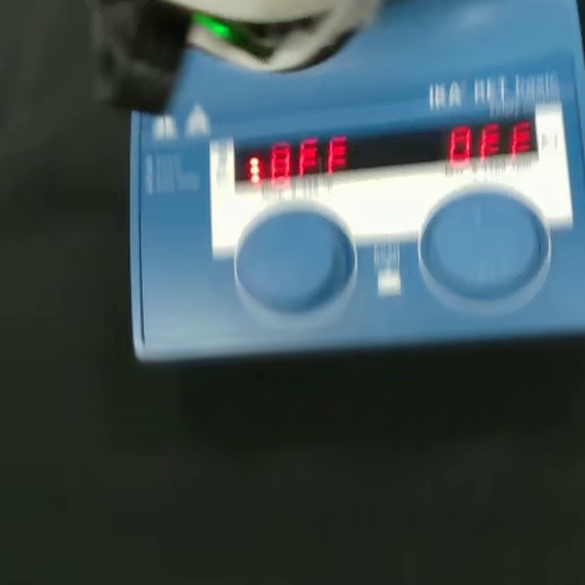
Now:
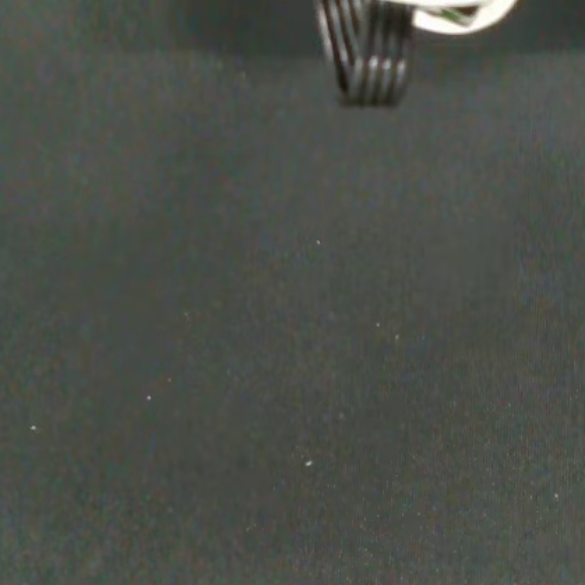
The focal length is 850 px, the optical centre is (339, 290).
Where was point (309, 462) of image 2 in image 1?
out of view
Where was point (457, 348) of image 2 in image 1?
out of view
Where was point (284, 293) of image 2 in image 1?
out of view
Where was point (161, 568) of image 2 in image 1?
out of view
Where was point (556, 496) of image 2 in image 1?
out of view
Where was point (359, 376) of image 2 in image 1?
out of view
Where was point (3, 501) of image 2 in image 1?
out of view
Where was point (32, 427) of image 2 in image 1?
out of view
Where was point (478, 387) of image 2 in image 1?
out of view
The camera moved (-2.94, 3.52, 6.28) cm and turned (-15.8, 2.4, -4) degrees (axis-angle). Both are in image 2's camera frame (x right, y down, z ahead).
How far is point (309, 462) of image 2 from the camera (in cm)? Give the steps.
Same point in image 1: out of view, so can't triangulate
Depth ≈ 20.6 cm
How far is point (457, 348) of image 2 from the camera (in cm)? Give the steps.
Same point in image 1: out of view, so can't triangulate
Depth ≈ 21.0 cm
